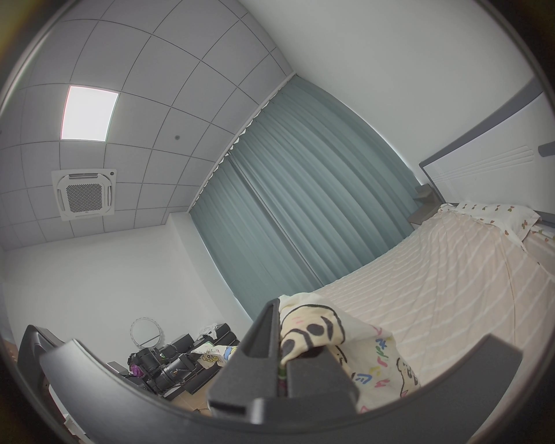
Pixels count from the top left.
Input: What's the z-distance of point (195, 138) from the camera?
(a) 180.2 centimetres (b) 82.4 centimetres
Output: (a)
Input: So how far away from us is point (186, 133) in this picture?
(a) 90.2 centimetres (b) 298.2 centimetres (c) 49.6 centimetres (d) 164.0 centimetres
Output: (d)
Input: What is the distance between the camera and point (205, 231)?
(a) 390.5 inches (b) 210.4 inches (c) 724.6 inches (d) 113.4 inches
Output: (d)
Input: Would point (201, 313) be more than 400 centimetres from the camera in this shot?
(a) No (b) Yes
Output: (a)
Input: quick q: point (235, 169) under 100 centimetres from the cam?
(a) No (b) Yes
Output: (a)
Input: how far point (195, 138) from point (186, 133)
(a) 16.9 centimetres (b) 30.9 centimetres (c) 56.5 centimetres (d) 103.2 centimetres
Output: (a)
